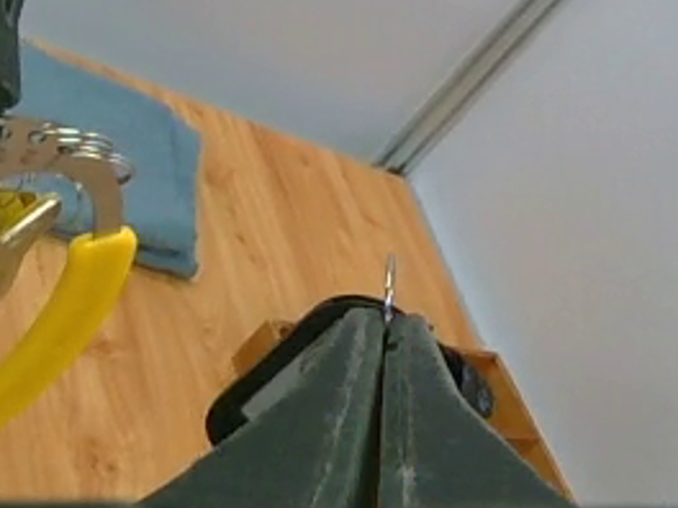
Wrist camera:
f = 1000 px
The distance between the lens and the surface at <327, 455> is 9.2 cm.
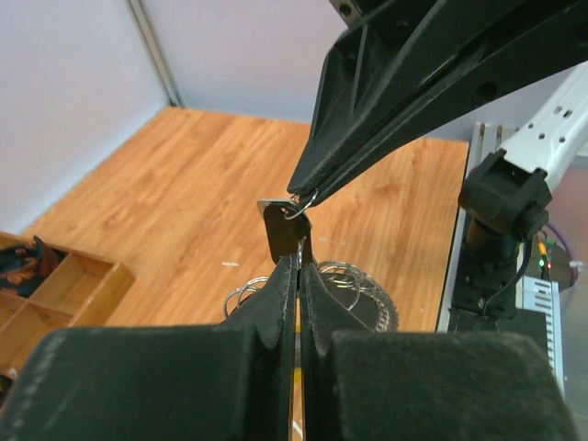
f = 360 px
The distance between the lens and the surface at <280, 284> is 11.1 cm.
